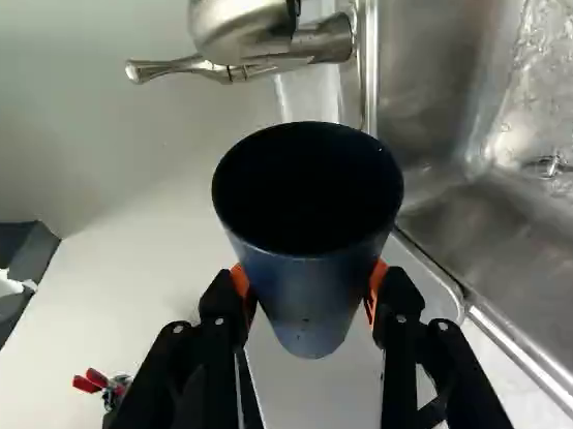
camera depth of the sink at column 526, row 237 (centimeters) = 32.3
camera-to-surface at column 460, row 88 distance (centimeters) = 34.9
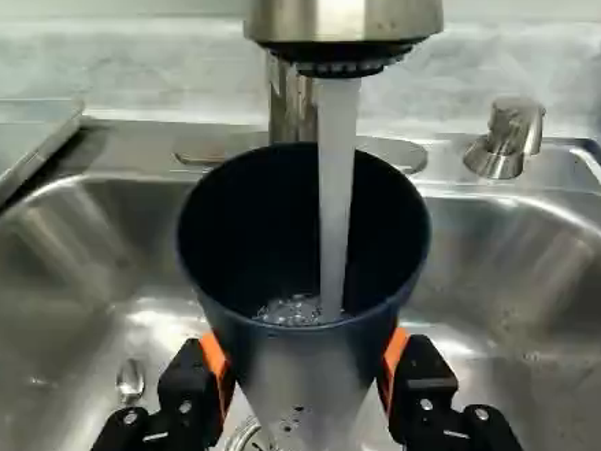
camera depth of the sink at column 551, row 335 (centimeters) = 30.0
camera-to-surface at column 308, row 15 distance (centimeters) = 7.8
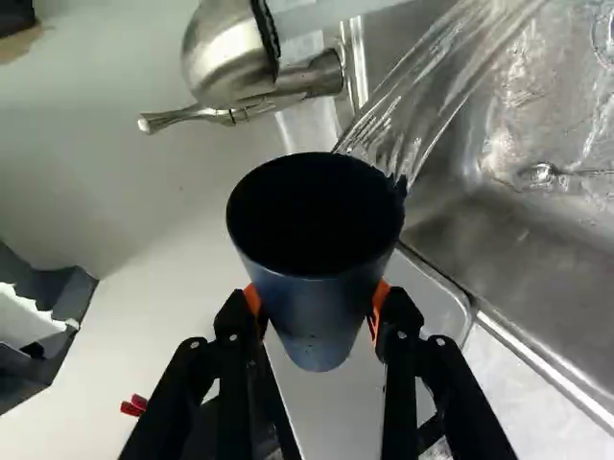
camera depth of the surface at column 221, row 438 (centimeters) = 8.2
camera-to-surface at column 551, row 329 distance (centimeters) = 25.4
